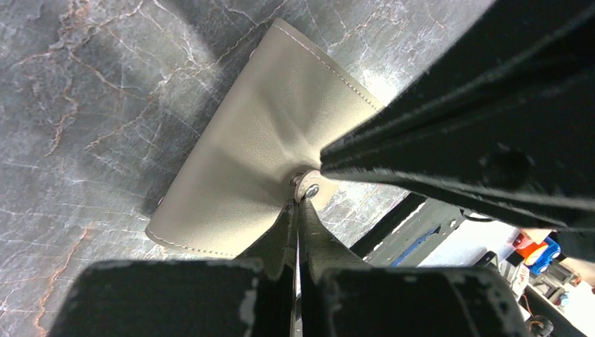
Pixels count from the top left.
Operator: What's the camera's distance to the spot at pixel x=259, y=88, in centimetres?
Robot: 11.8cm
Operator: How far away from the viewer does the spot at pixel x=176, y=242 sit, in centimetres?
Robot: 13.1cm
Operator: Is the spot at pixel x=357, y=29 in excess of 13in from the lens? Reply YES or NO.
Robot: NO
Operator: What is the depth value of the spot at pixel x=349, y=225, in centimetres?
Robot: 23.9cm
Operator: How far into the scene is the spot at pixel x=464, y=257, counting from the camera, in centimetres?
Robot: 46.7cm
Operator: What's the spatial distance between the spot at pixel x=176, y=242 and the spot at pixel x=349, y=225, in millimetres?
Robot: 142mm
